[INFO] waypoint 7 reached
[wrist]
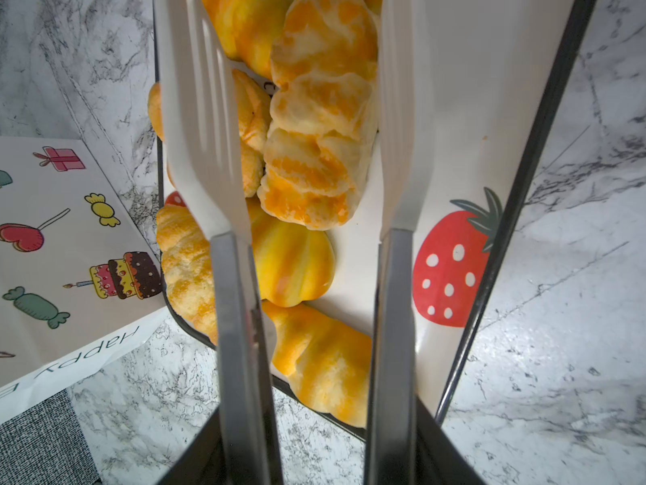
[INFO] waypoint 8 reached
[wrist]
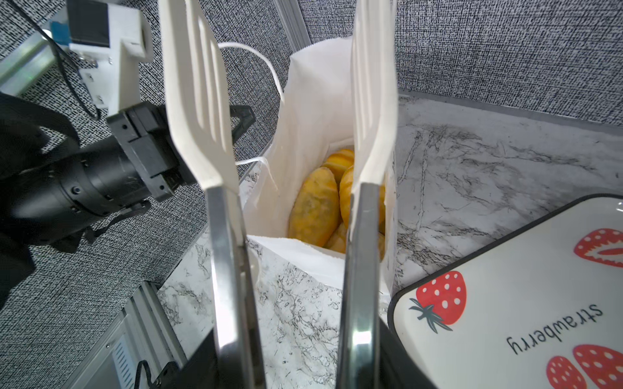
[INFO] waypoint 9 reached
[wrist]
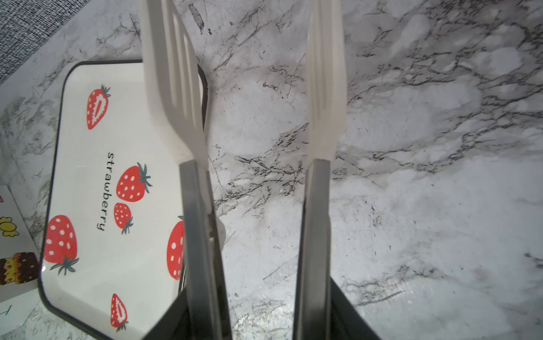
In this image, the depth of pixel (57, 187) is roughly 301 mm.
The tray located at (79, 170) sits 297 mm from the camera.
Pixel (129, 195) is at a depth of 267 mm.
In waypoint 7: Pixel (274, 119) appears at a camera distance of 143 mm.
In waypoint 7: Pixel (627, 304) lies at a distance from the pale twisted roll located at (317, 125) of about 173 mm.
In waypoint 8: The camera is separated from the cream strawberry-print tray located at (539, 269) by 291 mm.
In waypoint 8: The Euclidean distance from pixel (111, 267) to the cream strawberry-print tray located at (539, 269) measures 786 mm.
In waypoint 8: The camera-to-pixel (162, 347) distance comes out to 457 mm.
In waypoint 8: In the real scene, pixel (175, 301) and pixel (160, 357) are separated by 98 mm, point to point.
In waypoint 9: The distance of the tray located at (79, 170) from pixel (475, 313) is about 492 mm.
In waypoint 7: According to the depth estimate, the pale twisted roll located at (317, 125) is 132 mm from the camera.
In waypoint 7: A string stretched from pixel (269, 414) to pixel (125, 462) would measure 590 mm.
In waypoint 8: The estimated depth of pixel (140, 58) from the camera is 169 mm.
